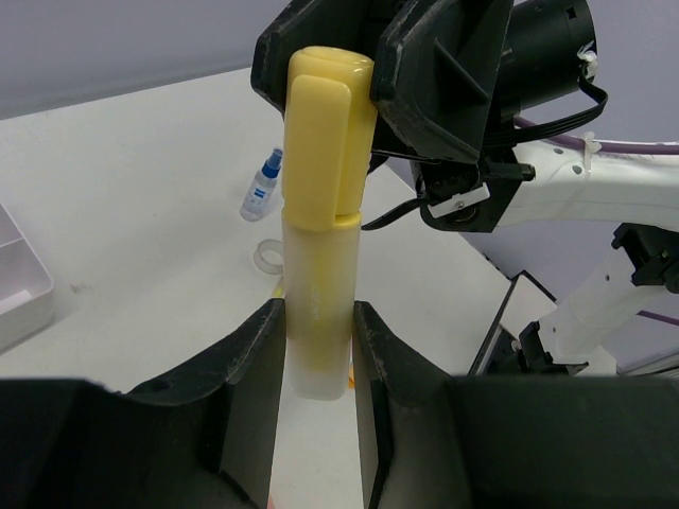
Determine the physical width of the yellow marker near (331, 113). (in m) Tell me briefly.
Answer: 0.022m wide.
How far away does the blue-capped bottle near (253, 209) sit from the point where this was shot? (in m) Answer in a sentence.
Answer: I'd say 0.605m.
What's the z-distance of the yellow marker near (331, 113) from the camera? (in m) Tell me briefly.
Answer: Somewhere near 0.096m.
